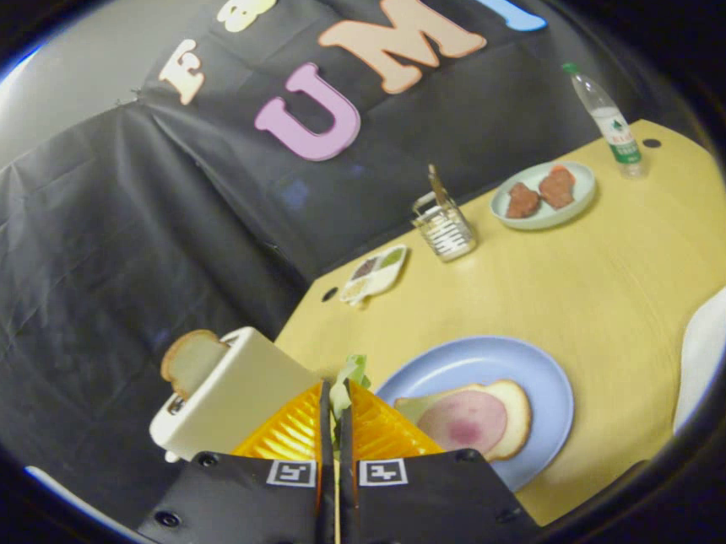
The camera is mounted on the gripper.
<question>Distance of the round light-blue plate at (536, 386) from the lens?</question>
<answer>0.179 meters</answer>
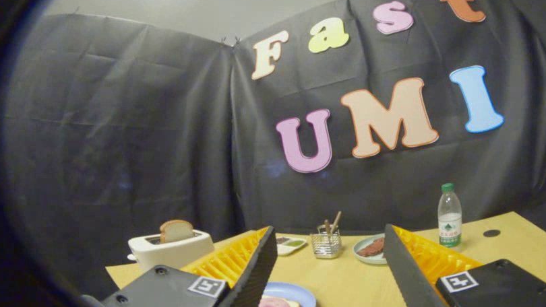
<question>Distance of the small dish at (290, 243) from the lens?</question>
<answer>0.780 meters</answer>
